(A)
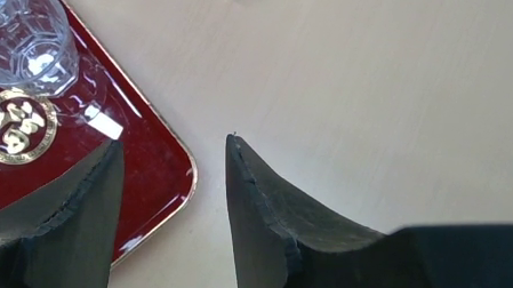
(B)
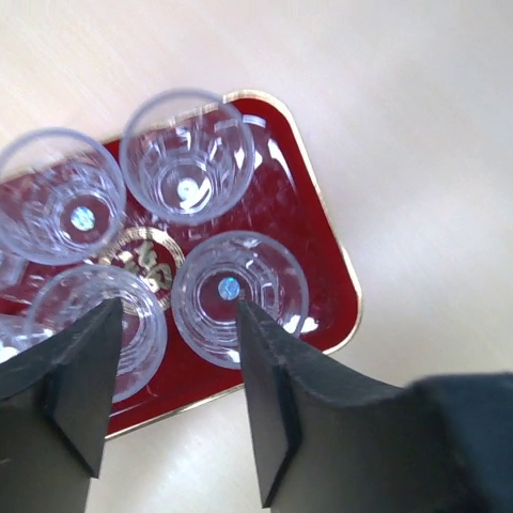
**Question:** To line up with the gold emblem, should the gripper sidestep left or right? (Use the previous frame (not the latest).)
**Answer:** Left.

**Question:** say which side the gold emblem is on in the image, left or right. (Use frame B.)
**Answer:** Left.

